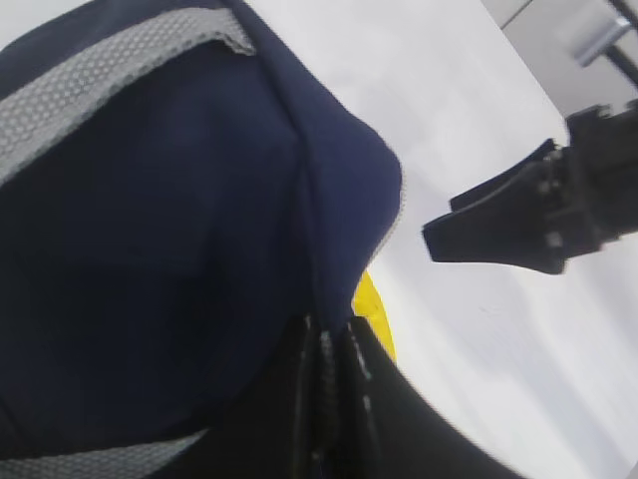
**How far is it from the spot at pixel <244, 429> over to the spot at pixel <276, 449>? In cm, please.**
0.8cm

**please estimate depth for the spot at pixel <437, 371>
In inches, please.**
About 16.3in.

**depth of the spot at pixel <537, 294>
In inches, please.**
It's 20.5in away.

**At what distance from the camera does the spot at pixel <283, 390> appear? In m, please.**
I'd estimate 0.083m.

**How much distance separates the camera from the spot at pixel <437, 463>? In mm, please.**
It's roughly 63mm from the lens.

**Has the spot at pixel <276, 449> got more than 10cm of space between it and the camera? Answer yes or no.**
No.

